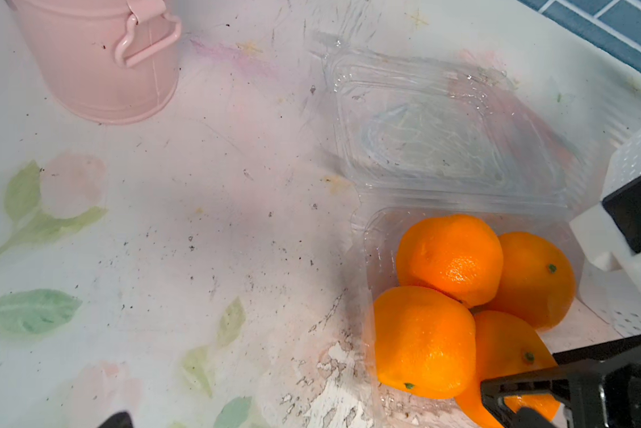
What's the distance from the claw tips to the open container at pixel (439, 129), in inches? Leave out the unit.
13.0

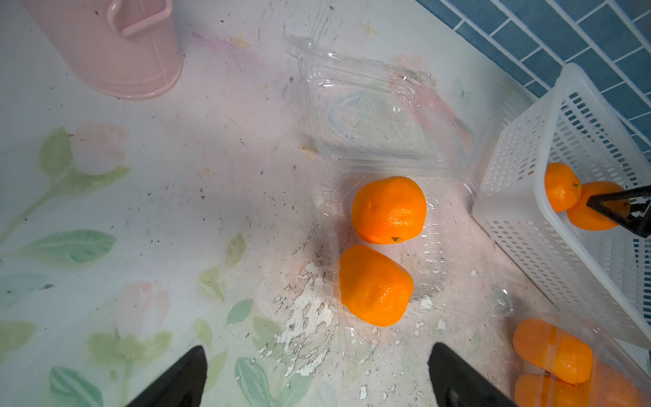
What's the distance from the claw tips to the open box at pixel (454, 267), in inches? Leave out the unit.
11.6

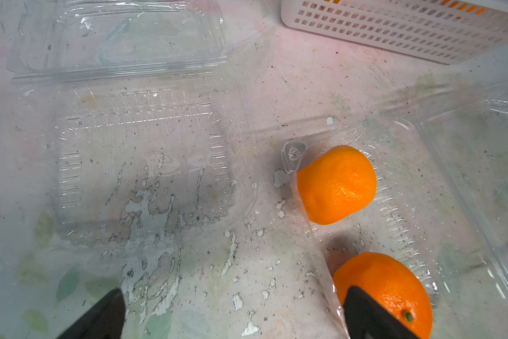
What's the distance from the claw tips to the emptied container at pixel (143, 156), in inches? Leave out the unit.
7.3

